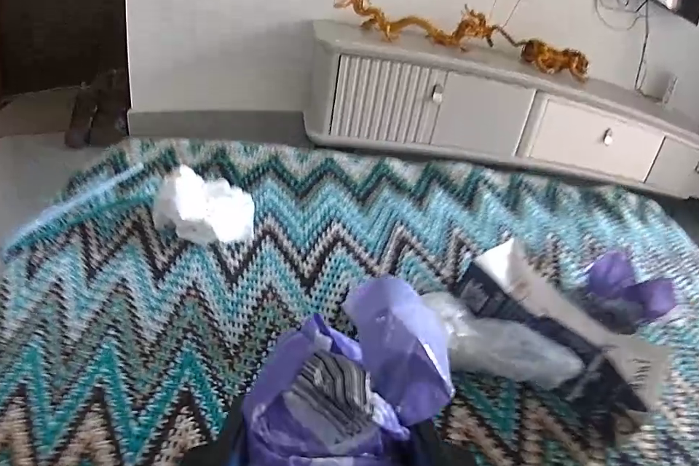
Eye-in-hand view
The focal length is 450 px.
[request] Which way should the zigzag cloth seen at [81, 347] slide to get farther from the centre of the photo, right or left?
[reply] left
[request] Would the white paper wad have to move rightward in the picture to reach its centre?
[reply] yes
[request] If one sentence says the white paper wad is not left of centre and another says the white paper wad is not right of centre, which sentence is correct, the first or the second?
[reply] the second
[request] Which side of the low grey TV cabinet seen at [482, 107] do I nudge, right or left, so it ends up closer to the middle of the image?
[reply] right
